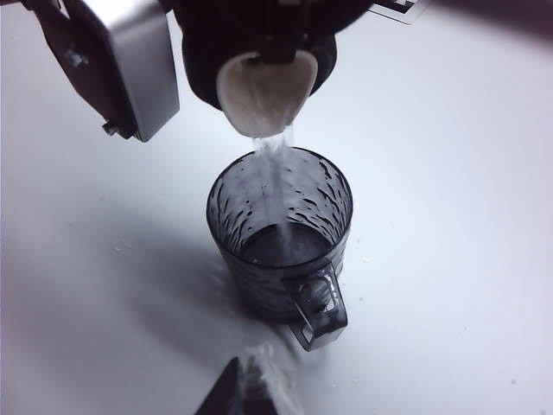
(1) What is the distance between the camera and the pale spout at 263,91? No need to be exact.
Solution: 15cm
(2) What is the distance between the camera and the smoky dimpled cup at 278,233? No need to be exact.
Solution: 28cm
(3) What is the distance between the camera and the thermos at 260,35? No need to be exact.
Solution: 13cm
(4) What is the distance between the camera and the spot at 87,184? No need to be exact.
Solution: 34cm
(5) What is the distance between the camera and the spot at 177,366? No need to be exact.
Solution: 26cm
